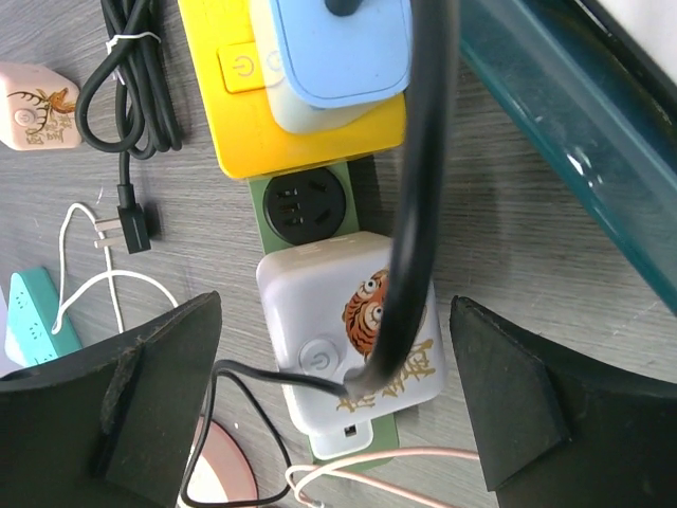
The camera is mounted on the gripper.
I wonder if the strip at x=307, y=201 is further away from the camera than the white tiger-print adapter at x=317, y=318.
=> yes
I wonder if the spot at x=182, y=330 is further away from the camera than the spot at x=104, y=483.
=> yes
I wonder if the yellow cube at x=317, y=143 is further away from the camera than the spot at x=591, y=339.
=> no
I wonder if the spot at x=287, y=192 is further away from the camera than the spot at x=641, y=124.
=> yes
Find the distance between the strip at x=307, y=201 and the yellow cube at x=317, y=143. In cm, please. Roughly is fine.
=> about 4 centimeters
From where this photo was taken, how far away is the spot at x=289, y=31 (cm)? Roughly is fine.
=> about 9 centimeters
